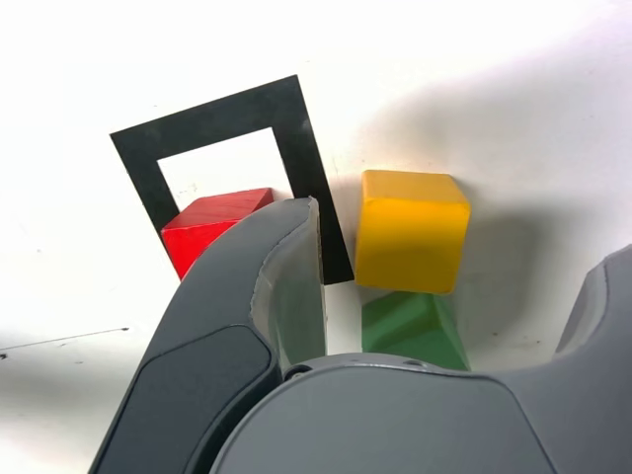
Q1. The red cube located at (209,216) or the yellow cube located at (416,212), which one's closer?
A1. yellow cube

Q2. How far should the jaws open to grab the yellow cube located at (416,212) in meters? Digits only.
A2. 0.039

